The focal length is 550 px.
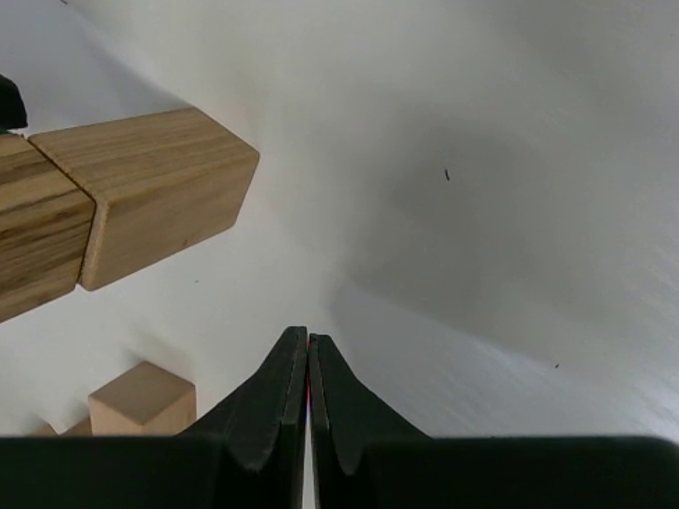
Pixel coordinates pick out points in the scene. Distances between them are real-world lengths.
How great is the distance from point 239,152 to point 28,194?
65 millimetres

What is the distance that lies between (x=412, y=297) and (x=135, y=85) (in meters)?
0.118

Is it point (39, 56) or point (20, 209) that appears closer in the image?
point (20, 209)

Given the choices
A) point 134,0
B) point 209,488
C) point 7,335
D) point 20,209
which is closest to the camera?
point 209,488

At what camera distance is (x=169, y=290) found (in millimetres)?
210

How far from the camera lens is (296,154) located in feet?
0.535

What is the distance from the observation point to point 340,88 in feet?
0.492

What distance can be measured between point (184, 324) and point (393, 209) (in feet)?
0.337

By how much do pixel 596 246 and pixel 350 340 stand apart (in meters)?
0.078

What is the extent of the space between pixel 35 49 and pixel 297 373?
6.98 inches

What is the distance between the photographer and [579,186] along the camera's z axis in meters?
0.130

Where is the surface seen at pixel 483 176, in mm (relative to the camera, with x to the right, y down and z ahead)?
(36, -20, 139)

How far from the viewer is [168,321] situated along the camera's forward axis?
0.708ft

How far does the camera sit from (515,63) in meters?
0.128

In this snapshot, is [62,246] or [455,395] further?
[455,395]

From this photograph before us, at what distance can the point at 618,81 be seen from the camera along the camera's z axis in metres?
0.119

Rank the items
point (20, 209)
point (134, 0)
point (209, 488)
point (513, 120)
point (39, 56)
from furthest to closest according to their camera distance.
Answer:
1. point (39, 56)
2. point (134, 0)
3. point (513, 120)
4. point (20, 209)
5. point (209, 488)

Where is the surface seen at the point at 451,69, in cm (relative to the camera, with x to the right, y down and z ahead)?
(2.7, -4.5, 13.5)

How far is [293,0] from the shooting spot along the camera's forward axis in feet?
0.487

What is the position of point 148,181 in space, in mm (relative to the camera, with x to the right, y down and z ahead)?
(-47, -18, 133)

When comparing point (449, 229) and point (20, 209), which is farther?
point (449, 229)

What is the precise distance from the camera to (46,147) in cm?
12.6

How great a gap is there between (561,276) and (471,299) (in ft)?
0.078
